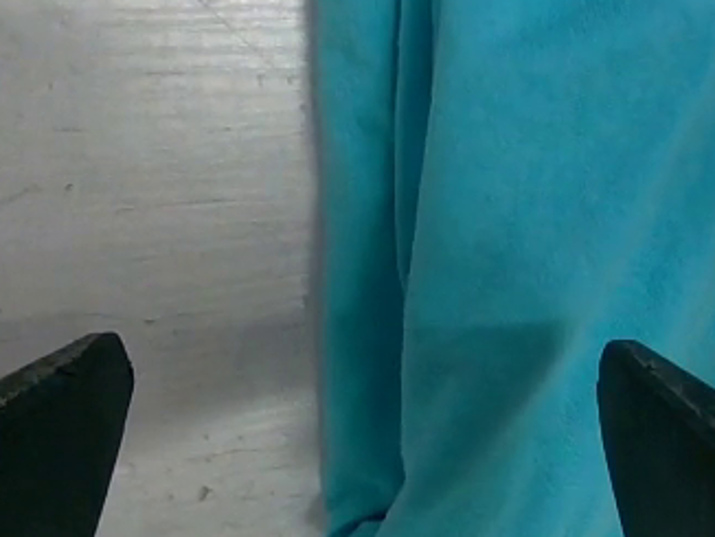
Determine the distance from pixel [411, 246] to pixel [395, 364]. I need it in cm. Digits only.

2.7

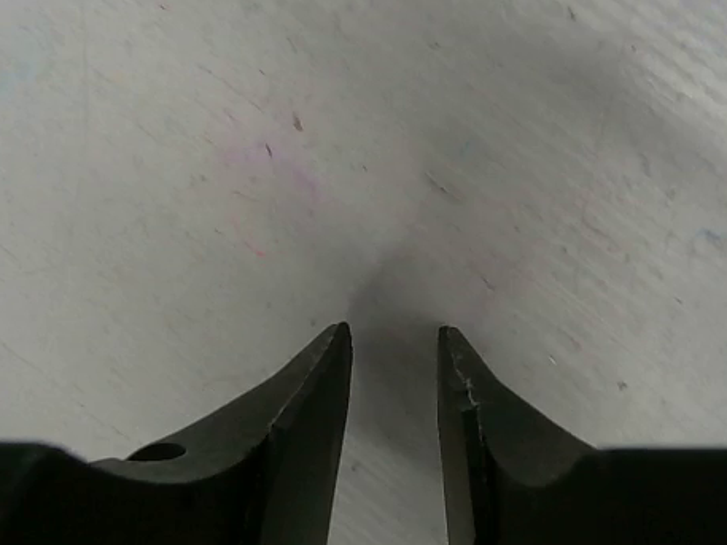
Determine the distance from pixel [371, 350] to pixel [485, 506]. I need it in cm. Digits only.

8.7

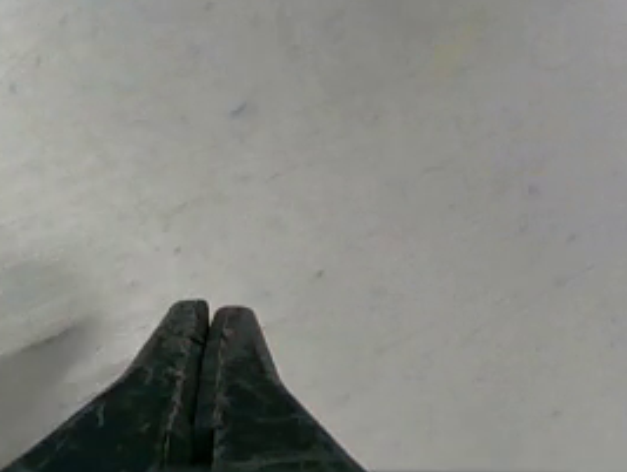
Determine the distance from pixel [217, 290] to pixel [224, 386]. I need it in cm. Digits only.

7.5

